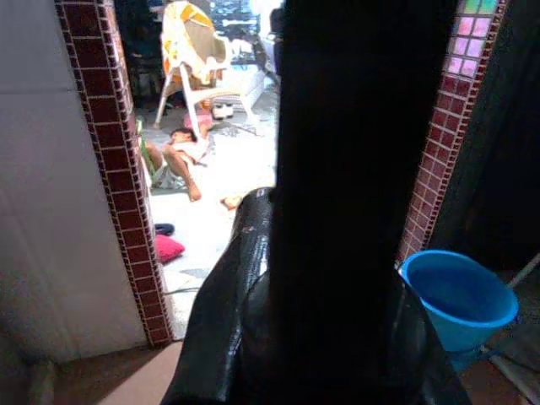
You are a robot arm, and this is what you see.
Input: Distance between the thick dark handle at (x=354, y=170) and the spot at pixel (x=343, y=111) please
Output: 0.3 inches
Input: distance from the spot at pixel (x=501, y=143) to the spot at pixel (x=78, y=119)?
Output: 42.2 inches
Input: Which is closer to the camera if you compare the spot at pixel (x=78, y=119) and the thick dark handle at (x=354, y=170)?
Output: the thick dark handle at (x=354, y=170)
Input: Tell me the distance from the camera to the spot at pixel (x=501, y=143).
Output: 39.0 inches
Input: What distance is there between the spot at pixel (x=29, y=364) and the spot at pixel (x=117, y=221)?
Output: 19.8 inches
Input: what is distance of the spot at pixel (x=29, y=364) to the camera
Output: 35.7 inches
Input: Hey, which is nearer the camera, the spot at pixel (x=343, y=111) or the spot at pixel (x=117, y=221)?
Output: the spot at pixel (x=343, y=111)
